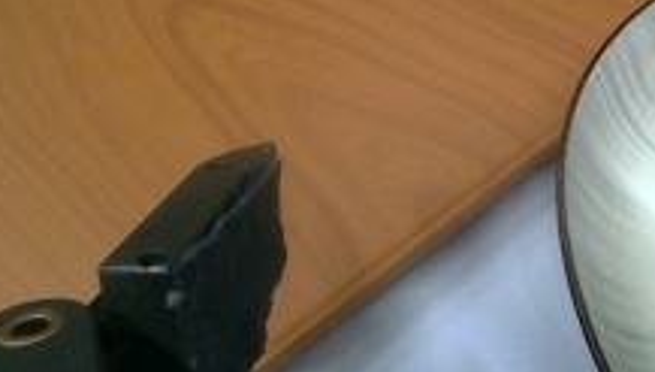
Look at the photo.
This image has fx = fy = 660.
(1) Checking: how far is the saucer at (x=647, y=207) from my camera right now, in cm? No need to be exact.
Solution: About 14 cm from the camera.
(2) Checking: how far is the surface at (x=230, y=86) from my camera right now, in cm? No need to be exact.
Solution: About 19 cm from the camera.
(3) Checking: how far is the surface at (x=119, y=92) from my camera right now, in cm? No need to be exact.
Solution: About 19 cm from the camera.
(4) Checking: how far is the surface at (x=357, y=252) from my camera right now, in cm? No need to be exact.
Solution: About 15 cm from the camera.
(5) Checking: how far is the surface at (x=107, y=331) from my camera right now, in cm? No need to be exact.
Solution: About 7 cm from the camera.
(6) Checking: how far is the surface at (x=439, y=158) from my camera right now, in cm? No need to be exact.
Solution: About 17 cm from the camera.
